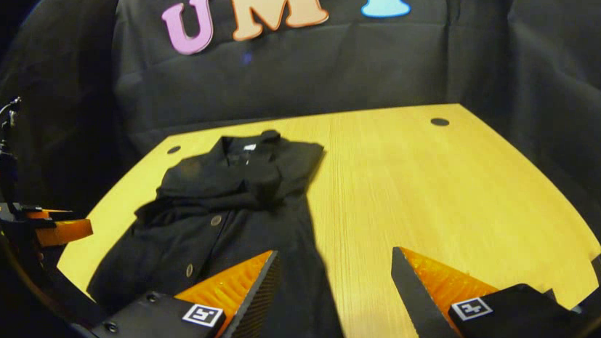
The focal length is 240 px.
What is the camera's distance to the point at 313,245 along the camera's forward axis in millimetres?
300

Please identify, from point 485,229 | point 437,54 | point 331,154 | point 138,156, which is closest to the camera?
point 485,229

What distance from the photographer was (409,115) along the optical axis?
643 mm

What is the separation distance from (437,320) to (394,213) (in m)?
0.27

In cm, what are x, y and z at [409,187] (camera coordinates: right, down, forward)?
(17.9, 3.5, 36.5)

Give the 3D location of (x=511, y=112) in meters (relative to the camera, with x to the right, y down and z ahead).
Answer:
(0.857, -0.275, 0.675)

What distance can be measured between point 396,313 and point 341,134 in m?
0.50

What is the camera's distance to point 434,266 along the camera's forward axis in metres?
0.11

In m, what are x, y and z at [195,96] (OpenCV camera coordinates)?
(-0.481, -0.367, 0.960)

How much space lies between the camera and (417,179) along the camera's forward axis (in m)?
0.38

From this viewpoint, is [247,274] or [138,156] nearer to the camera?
[247,274]

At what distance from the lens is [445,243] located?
0.834 ft

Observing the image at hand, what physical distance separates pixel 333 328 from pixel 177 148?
77.5 cm

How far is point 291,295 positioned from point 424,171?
328 millimetres

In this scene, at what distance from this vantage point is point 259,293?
0.337 ft

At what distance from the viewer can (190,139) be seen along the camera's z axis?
0.81 meters

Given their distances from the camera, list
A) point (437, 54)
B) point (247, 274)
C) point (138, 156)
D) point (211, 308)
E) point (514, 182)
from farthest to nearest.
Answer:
point (138, 156) > point (437, 54) > point (514, 182) > point (247, 274) > point (211, 308)

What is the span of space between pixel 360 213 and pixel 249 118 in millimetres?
771

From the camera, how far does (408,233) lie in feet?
0.94

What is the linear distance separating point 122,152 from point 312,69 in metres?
1.16

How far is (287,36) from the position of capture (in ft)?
2.44

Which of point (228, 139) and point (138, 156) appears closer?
point (228, 139)
